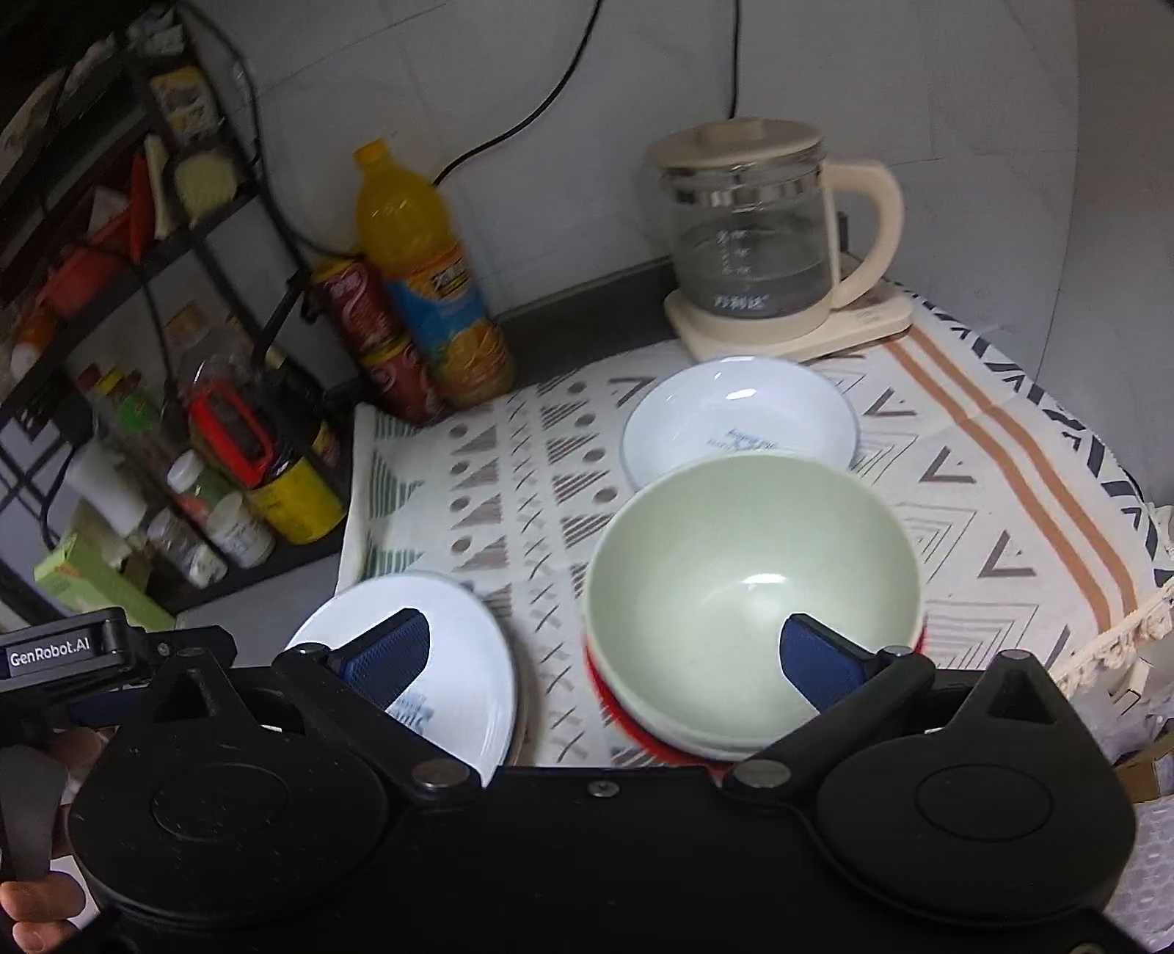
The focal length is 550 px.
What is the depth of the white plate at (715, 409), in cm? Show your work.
Physical size ≈ 17.7 cm
Edges: (625, 428), (851, 407)
Apparent size = √((851 - 625)² + (428 - 407)²) = 227 px
Depth = focal length × physical size / apparent size = 550 × 17.7 / 227 = 42.9 cm
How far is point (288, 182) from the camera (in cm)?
41.5
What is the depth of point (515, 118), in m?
0.44
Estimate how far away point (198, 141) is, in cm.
29.8
